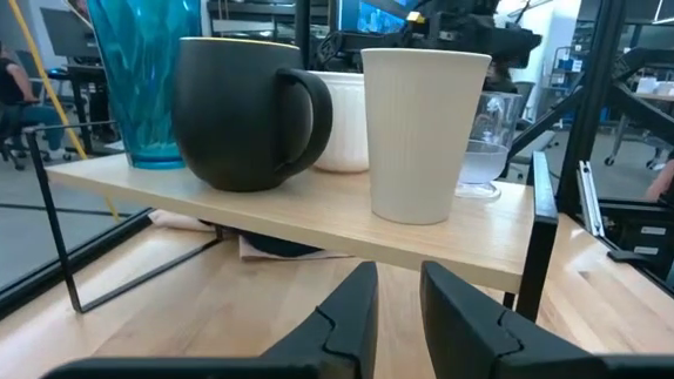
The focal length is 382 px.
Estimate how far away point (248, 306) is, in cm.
41.3
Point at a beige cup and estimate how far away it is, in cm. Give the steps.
Position in the image: (427, 134)
Edge pixels: (425, 50), (425, 224)
Size in pixels = 224 - 50 = 174 px
Real size ≈ 10.8 cm
Distance = focal length · real size / size in pixels = 382 · 10.8 / 174 = 23.7 cm
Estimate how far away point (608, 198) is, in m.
0.828
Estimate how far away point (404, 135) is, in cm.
22.8
